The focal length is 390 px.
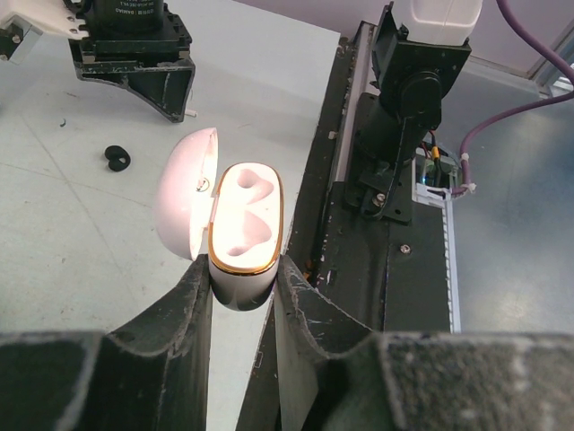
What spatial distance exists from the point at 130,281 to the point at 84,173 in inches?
4.84

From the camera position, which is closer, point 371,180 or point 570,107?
point 371,180

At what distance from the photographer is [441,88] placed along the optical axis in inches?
13.28

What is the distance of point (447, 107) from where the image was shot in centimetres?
55.3

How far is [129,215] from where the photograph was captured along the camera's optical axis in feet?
1.08

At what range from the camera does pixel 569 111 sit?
0.62 m

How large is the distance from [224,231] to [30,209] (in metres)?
0.28

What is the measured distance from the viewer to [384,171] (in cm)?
42.0

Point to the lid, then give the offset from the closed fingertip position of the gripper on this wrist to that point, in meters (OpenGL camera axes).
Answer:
[185,202], offset (-0.013, 0.022, 0.043)

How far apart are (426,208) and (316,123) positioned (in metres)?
0.16

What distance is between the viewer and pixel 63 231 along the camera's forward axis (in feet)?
1.00

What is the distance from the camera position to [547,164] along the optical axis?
51.8 cm

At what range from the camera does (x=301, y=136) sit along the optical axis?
1.469 feet

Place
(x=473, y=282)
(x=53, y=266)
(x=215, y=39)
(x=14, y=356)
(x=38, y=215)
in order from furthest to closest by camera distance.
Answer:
(x=215, y=39) → (x=473, y=282) → (x=38, y=215) → (x=53, y=266) → (x=14, y=356)

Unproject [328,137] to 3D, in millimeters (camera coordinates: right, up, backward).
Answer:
(48, 92, -463)

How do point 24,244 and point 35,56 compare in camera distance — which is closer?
point 24,244

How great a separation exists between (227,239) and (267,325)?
20.4 centimetres

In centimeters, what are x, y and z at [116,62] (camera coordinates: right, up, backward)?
(-14.3, 12.8, -31.0)
